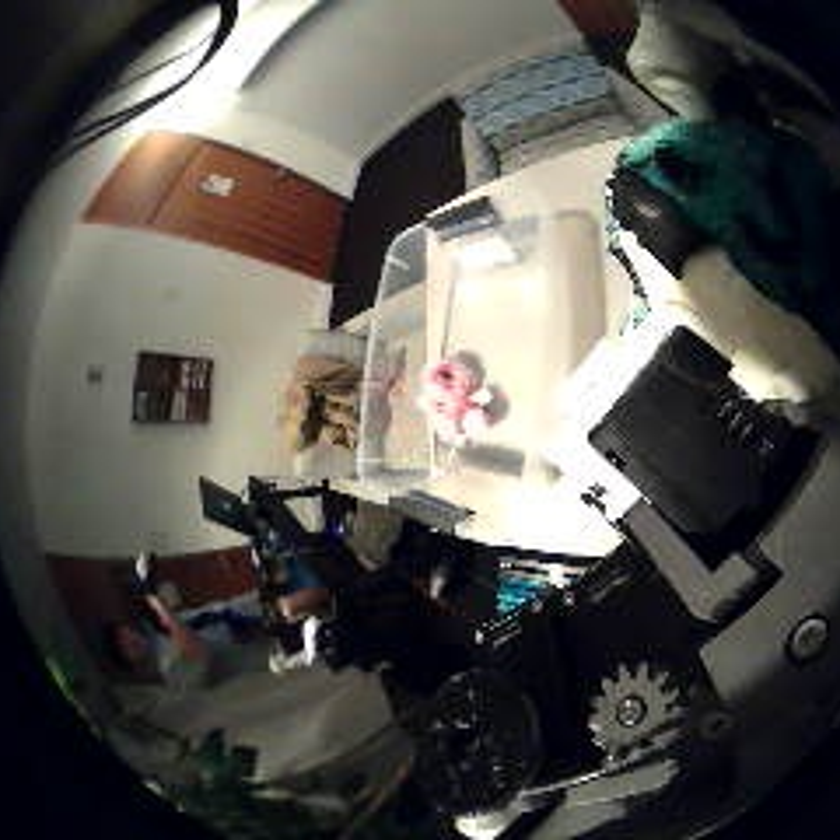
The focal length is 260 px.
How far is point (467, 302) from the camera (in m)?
0.52
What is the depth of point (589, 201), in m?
0.39
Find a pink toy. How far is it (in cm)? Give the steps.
Pixel: (456, 400)
Edges: (430, 364), (475, 431)
Size in pixels = sqrt((475 - 430)^2 + (431 - 364)^2) = 81 px
Actual size: about 13.7 cm
Depth = focal length * actual size / size in pixels = 260 * 13.7 / 81 = 44.0 cm
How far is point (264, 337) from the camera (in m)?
2.08
